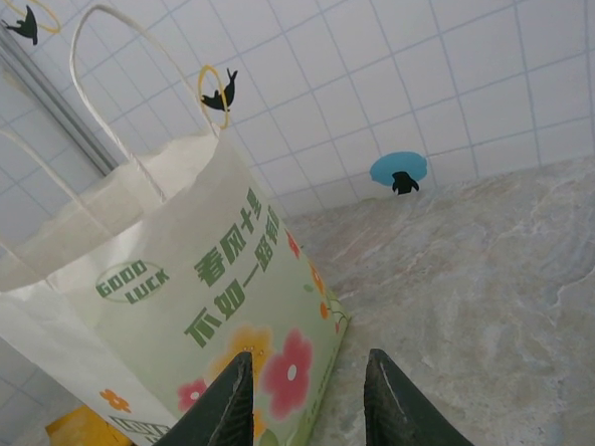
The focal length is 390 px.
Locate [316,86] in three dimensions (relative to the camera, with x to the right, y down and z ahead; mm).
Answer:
(27, -196, 568)

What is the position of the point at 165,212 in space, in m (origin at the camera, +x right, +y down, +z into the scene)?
(-0.071, -0.006, 0.213)

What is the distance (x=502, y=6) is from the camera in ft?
1.40

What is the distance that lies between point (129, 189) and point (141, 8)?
1.154ft

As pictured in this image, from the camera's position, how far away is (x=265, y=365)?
10.98 inches

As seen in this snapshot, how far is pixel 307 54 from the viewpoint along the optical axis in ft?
1.78

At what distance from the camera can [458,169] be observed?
56.8 cm

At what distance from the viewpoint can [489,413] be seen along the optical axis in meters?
0.29

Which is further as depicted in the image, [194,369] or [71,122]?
[71,122]

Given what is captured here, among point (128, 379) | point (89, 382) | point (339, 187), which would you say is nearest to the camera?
point (128, 379)

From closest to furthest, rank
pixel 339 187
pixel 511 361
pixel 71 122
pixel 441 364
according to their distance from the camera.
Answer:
pixel 511 361 → pixel 441 364 → pixel 339 187 → pixel 71 122

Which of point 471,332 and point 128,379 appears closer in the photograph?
point 128,379

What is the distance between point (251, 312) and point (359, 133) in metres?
0.40

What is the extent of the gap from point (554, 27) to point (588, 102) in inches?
3.96

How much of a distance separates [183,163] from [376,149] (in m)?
0.33

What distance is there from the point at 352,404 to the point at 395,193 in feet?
1.20

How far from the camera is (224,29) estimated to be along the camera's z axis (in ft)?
1.84

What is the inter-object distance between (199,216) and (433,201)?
40.1 cm

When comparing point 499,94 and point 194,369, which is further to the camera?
point 499,94

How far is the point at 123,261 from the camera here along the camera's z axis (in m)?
0.21

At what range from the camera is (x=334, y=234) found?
59.9 centimetres

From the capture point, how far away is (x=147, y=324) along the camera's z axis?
222mm

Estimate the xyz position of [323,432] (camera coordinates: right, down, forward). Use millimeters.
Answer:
(23, 190, 351)
